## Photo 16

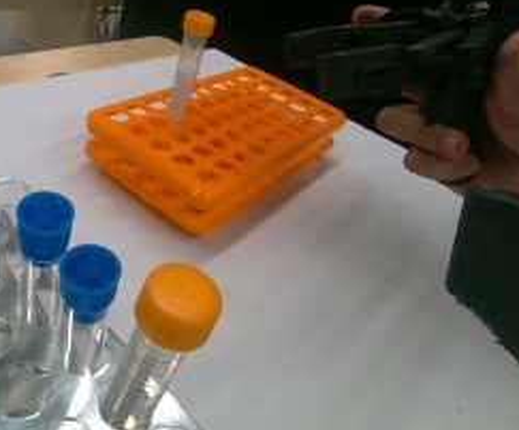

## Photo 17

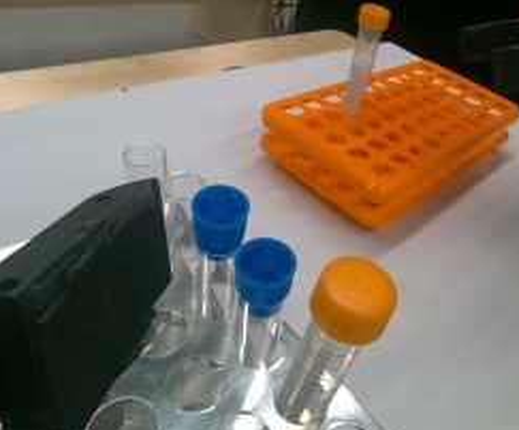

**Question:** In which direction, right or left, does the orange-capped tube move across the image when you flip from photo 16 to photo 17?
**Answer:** right

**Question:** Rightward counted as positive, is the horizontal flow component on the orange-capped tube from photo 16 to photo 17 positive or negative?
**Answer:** positive

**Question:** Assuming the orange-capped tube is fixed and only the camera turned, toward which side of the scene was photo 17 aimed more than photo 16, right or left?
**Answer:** left

